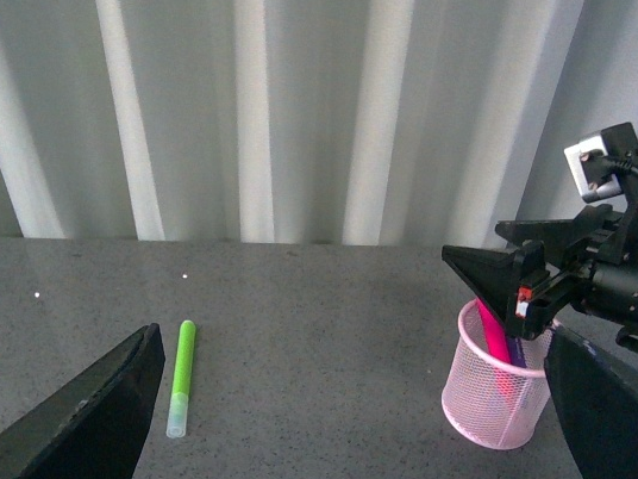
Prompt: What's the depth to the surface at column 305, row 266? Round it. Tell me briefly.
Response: Looks like 25 inches.

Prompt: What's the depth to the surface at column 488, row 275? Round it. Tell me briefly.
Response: Looks like 13 inches.

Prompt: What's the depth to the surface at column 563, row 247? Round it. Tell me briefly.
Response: Looks like 12 inches.

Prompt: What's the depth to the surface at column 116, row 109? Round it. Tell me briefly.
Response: Looks like 22 inches.

